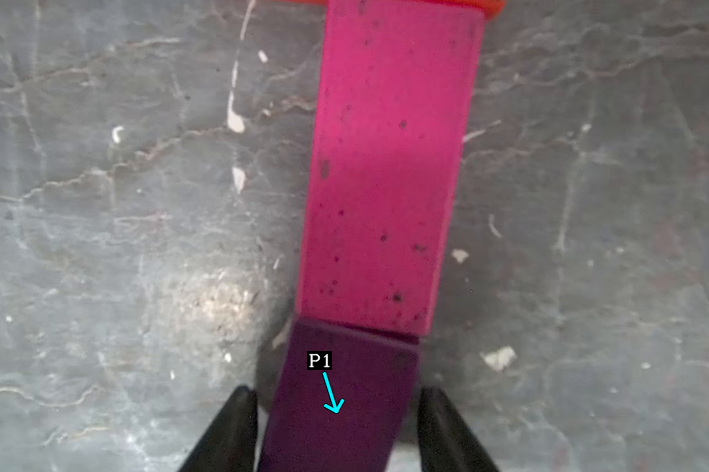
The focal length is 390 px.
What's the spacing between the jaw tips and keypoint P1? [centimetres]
Close to 1.1 centimetres.

